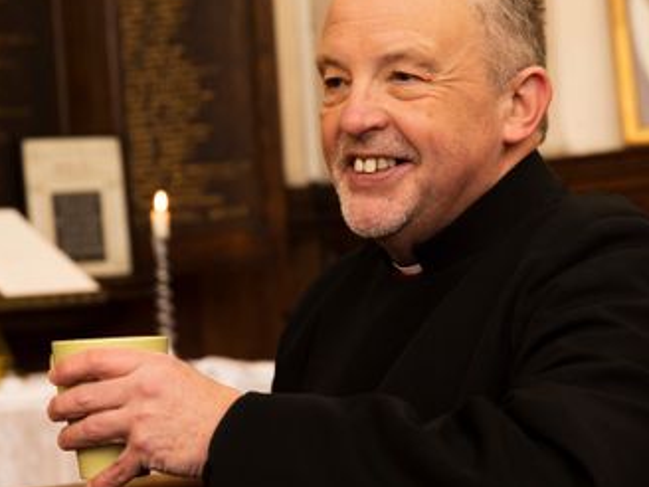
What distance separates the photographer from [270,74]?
7565 mm

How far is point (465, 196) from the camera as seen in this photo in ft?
8.22

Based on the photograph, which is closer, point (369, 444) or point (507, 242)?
point (369, 444)

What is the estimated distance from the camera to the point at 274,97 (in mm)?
7561

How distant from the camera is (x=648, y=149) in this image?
7881 mm

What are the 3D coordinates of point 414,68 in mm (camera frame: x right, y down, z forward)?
(111, -216, 2413)

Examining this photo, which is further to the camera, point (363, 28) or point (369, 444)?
point (363, 28)

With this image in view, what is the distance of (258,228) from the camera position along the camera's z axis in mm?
7576

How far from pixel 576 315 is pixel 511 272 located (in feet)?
0.94

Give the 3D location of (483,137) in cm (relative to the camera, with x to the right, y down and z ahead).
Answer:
(20, -13, 246)

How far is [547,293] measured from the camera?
2.21 metres

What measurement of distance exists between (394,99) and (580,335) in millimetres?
472

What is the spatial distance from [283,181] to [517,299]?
539 cm

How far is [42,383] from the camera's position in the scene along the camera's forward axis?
5.26 metres

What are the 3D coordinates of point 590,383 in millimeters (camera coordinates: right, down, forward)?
(275, 144, 2026)

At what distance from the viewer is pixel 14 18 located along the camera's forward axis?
7268 millimetres

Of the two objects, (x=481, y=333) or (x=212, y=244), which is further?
(x=212, y=244)

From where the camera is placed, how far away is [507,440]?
1963 millimetres

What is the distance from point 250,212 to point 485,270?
5.18 meters

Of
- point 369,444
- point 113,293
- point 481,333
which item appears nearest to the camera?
point 369,444

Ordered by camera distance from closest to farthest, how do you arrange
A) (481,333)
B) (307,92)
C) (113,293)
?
(481,333) → (113,293) → (307,92)

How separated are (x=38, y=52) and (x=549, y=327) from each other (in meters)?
5.42

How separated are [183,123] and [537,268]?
18.0 feet
